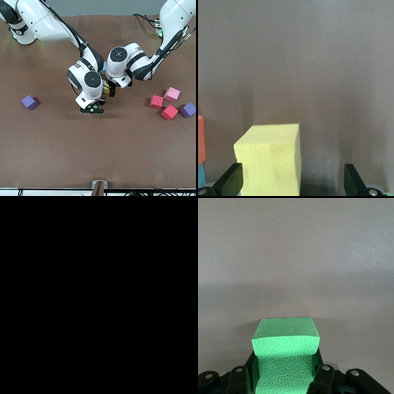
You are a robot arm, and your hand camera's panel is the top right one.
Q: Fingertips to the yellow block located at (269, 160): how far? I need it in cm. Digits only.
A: 2.7
